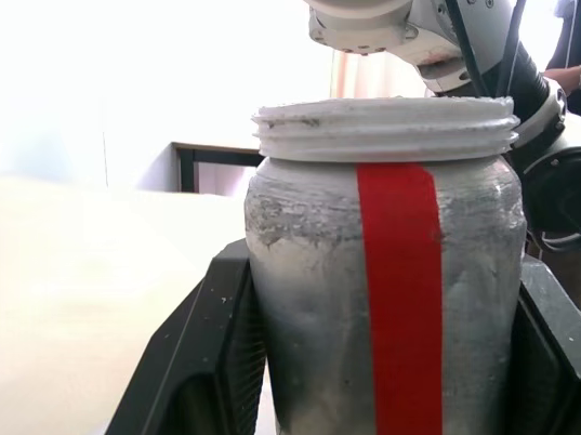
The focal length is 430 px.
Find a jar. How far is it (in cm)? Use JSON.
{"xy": [384, 285], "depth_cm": 5.9}
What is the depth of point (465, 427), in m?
0.07
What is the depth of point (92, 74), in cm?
85.0
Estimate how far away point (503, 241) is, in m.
0.06
